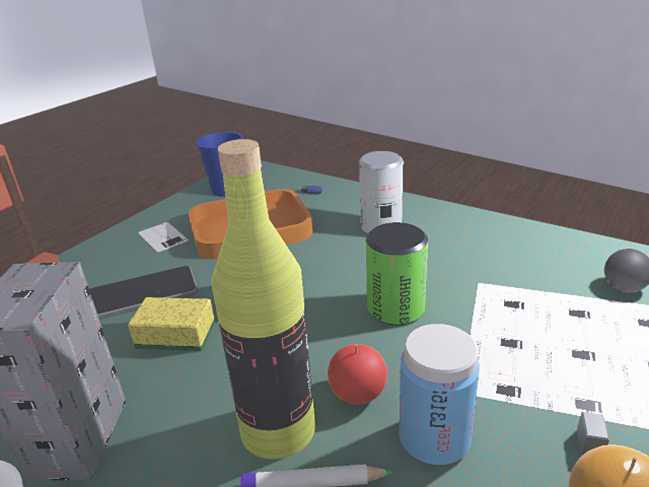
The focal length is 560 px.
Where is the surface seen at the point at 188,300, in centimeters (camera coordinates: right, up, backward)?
(-17.1, -7.2, -69.7)

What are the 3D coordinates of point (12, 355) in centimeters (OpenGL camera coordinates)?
(-24.9, -9.0, -44.4)

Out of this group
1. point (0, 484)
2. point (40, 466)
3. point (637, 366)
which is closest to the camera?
point (0, 484)

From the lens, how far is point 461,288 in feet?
2.466

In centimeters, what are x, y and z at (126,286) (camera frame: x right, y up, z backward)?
(-28.0, -6.1, -78.6)

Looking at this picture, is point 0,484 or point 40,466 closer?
point 0,484

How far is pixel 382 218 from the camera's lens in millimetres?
860

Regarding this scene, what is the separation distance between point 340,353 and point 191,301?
0.222m

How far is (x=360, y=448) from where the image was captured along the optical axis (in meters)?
0.536

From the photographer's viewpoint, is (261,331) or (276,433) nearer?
(261,331)

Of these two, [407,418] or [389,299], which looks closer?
[407,418]

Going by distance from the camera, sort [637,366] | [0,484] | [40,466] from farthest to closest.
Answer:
[637,366] → [40,466] → [0,484]

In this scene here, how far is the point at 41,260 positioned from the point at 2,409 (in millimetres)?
382

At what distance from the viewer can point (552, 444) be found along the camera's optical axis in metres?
0.528

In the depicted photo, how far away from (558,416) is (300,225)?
46.2cm

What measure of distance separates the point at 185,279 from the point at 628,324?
58.0cm

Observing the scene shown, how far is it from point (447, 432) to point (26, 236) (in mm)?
1615

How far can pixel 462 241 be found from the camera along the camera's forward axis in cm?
85.6

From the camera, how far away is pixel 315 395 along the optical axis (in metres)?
0.600

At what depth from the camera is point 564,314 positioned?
693 millimetres

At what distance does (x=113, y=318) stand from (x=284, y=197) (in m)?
0.375

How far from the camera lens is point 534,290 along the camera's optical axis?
738 mm

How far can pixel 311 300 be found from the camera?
2.449 feet
